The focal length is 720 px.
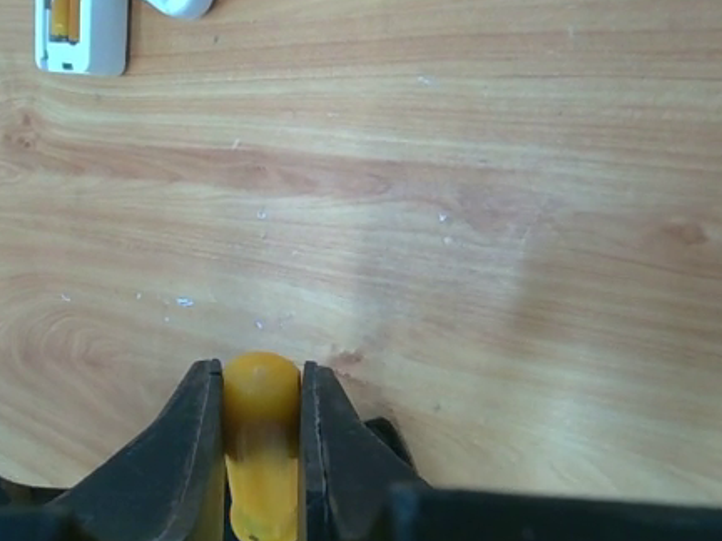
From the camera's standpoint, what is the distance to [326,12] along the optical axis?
0.756 feet

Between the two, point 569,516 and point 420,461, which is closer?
point 569,516

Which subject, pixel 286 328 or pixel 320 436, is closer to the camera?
pixel 320 436

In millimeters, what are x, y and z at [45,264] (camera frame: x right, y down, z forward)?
(-150, -3, 326)

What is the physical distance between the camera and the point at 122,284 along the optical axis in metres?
0.298

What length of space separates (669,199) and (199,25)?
0.166m

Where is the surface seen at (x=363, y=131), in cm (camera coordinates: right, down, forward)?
(0.0, -4.4, 22.9)

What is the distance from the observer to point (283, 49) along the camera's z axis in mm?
241

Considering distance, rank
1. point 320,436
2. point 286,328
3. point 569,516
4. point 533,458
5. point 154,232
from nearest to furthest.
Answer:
point 569,516 → point 320,436 → point 533,458 → point 286,328 → point 154,232

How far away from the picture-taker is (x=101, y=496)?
76 millimetres

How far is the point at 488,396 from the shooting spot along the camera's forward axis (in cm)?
21.9

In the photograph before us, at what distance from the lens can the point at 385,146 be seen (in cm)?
22.6

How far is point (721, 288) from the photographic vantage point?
0.605ft

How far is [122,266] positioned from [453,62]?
16.4cm

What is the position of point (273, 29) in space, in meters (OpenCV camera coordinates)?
(-0.030, -0.081, 0.242)

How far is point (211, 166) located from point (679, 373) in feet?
0.545

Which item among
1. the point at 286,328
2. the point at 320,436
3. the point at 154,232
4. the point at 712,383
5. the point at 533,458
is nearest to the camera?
the point at 320,436

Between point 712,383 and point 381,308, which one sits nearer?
point 712,383

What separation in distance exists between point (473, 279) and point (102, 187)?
169 millimetres

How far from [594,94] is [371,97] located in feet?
0.213

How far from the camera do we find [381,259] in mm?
232

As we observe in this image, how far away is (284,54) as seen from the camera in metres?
0.240

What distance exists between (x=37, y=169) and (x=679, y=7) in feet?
0.864
